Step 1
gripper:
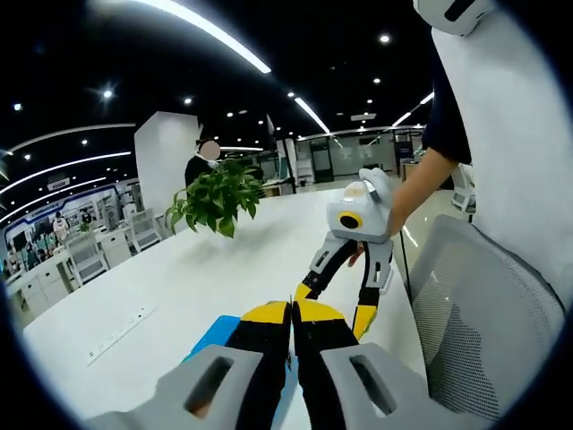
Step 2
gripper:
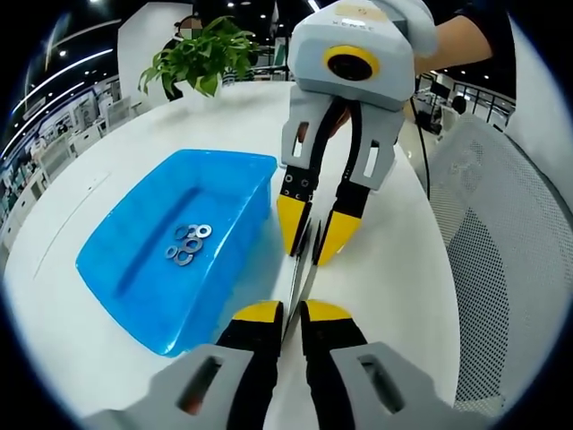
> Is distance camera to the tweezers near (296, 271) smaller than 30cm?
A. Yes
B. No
A
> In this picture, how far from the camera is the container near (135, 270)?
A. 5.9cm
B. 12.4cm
B
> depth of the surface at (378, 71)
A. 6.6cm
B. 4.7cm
A
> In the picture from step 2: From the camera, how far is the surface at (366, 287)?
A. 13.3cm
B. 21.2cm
A
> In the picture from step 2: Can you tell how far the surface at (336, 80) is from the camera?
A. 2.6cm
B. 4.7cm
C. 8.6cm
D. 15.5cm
C
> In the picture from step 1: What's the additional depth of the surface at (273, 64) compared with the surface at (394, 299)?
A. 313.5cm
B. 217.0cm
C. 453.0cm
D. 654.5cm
B
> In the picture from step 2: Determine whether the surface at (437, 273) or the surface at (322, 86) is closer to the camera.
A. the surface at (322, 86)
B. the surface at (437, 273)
A
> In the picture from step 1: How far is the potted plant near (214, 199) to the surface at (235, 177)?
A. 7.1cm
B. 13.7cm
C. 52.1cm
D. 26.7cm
B
